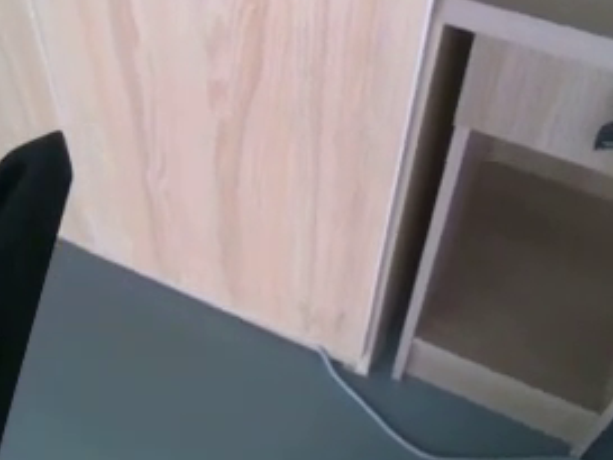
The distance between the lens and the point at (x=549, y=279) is 104.3 centimetres.
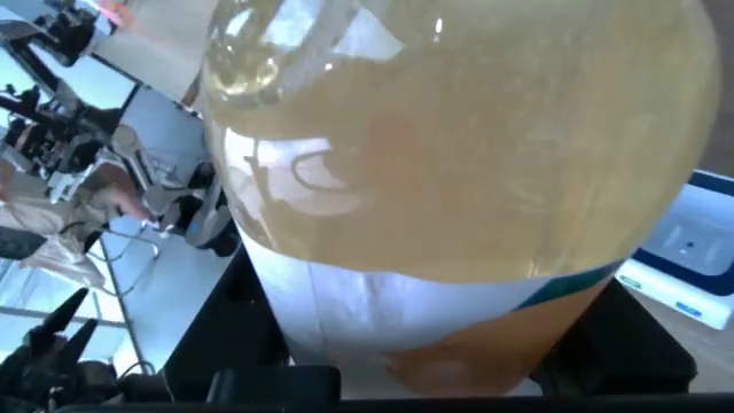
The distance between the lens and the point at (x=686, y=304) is 35.4 centimetres.
